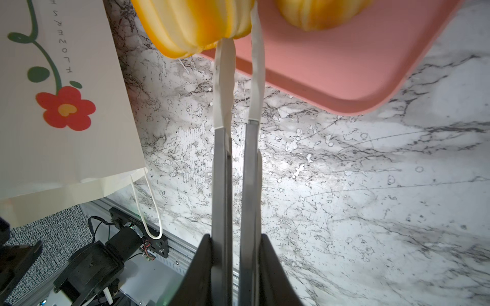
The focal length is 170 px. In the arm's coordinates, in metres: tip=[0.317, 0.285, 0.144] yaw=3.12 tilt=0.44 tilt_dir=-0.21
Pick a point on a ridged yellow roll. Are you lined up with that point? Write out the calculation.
Ridged yellow roll: pixel (312, 15)
Spot straight below the gripper: (282, 152)
Error right in the image ≈ 0.017 m
Error up in the image ≈ 0.116 m
Image right, in the arm's axes = (cos(yaw), sin(yaw)) = (cos(3.12), sin(3.12)) = (-1.000, 0.022)
Image up, in the arm's axes = (-sin(yaw), cos(yaw)) = (-0.022, -1.000)
Move = error right × image right + error up × image up = 0.017 × (-1.000, 0.022) + 0.116 × (-0.022, -1.000) = (-0.020, -0.116) m
New position = tip + move = (0.317, 0.285) + (-0.020, -0.116) = (0.297, 0.169) m
Distance to move = √((-0.020)² + (-0.116)²) = 0.118 m
Lined up (within 0.02 m)? 0.118 ≥ 0.02, so no
